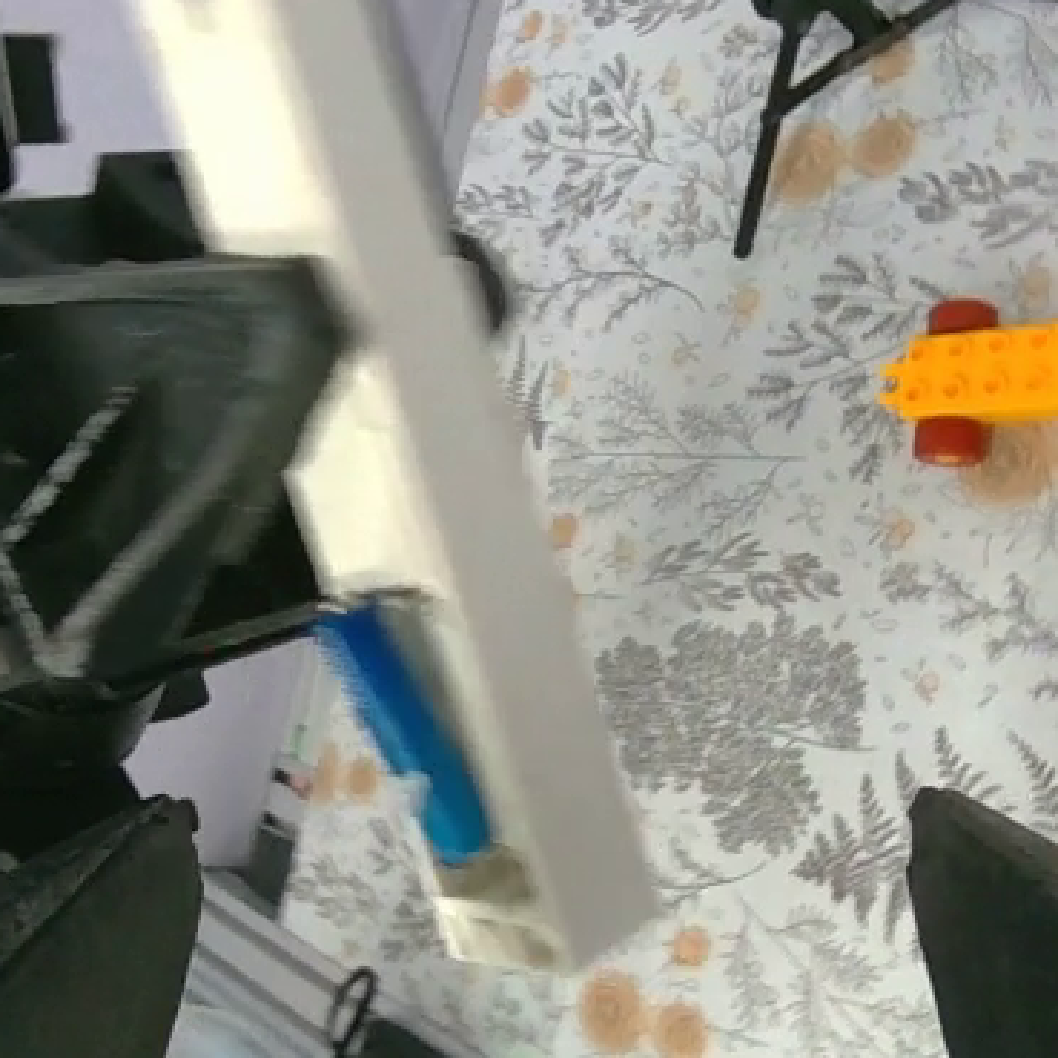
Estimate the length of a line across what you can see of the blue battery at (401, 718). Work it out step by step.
Actual size ≈ 4.0 cm
Edges: (344, 610), (474, 856)
Size in the image = √((474 - 344)² + (856 - 610)²) = 278 px
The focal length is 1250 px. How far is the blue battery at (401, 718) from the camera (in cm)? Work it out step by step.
Depth = focal length × actual size / size in the image = 1250 × 4.0 / 278 = 18.0 cm
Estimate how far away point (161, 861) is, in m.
0.137
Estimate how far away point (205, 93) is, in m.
0.164
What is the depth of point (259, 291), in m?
0.157
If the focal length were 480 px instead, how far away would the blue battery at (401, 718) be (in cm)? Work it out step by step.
Depth = focal length × actual size / size in the image = 480 × 4.0 / 278 = 6.9 cm
